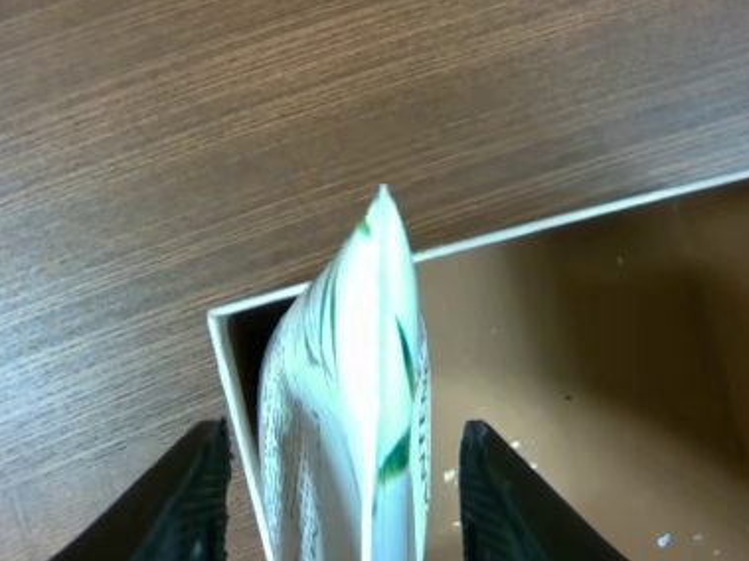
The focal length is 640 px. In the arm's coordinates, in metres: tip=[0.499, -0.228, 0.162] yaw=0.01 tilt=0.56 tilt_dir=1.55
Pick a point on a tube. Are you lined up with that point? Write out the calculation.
Tube: pixel (348, 360)
Going straight down, the gripper lands at: (343, 451)
Error right in the image ≈ 0.000 m
Error up in the image ≈ 0.015 m
Image right, in the arm's axes = (cos(yaw), sin(yaw)) = (cos(0.01), sin(0.01)) = (1.000, 0.010)
Image up, in the arm's axes = (-sin(yaw), cos(yaw)) = (-0.010, 1.000)
Move = error right × image right + error up × image up = 0.000 × (1.000, 0.010) + 0.015 × (-0.010, 1.000) = (0.000, 0.015) m
Target = tip + move = (0.499, -0.228) + (0.000, 0.015) = (0.499, -0.213) m
Length of the move = √(0.000² + 0.015²) = 0.015 m
Lined up (within 0.02 m)? 0.015 < 0.02, so yes
